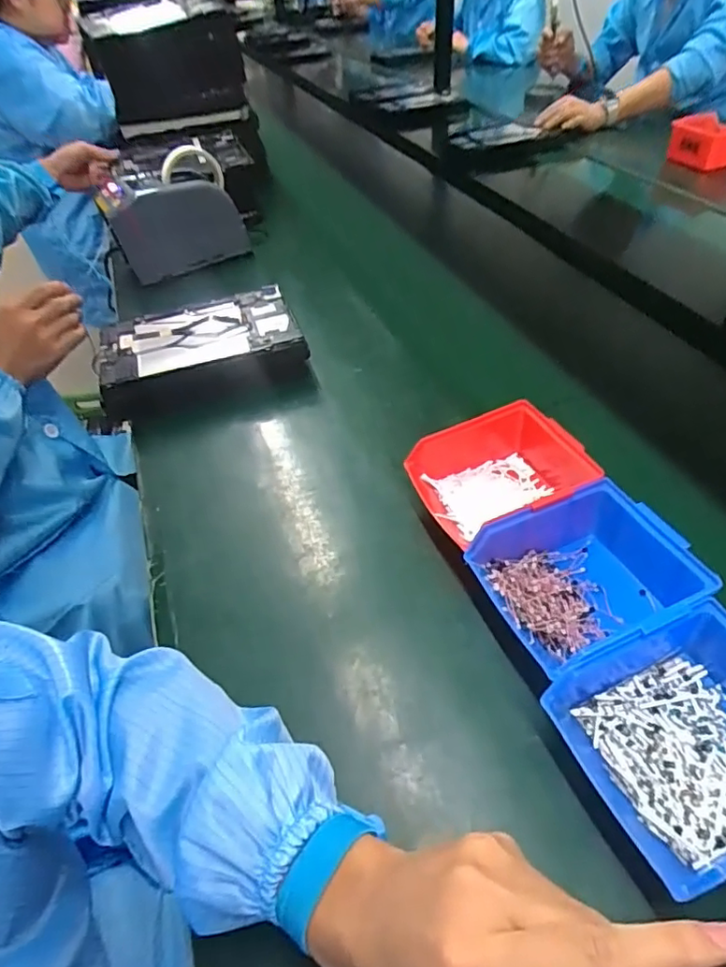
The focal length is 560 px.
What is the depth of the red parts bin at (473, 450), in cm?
51.6
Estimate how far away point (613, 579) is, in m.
0.401
